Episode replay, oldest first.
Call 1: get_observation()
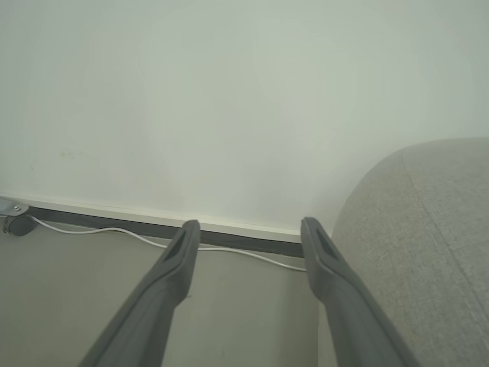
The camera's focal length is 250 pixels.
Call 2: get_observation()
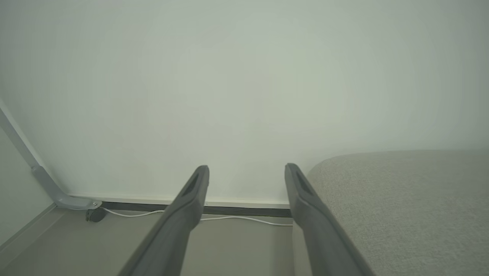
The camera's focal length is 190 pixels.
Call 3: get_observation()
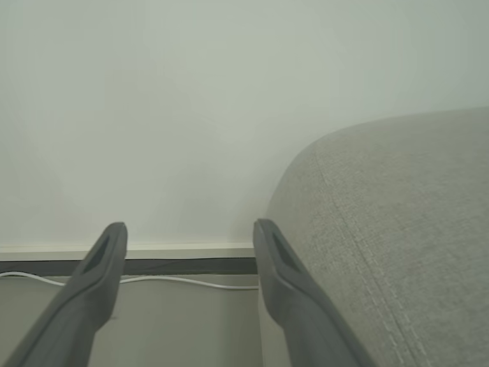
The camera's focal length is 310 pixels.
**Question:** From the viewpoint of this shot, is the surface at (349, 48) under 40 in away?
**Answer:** Yes

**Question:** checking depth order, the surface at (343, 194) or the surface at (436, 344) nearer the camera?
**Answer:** The surface at (436, 344)

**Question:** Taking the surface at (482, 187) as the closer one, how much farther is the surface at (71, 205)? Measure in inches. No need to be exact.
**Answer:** 13 in

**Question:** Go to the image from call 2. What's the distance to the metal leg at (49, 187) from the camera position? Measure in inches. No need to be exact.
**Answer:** 28 in

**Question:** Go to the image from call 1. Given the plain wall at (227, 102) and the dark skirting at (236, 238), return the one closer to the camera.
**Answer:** The plain wall

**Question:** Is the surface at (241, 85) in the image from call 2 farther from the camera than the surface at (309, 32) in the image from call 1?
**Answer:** Yes

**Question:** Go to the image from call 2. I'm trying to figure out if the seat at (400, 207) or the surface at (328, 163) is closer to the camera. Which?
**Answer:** The seat at (400, 207)

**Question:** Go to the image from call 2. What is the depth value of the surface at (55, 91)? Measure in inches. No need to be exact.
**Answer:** 22 in

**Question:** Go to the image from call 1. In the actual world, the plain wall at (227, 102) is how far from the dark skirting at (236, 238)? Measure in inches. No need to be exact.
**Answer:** 12 in

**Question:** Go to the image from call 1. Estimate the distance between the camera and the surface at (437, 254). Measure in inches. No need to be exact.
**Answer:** 5 in

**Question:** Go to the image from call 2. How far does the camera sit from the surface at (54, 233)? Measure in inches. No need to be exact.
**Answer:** 28 in

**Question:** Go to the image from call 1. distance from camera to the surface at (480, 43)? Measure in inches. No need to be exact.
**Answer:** 12 in

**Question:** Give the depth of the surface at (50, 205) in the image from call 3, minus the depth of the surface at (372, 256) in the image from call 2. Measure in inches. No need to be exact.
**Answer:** 12 in

